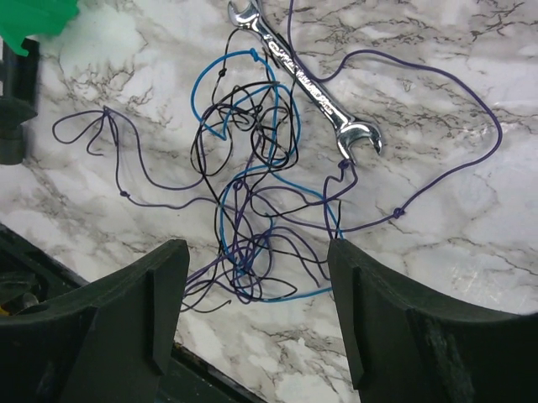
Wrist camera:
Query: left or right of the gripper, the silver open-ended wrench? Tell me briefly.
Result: I'm going with right.
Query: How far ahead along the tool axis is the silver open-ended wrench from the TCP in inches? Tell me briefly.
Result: 3.7 in ahead.
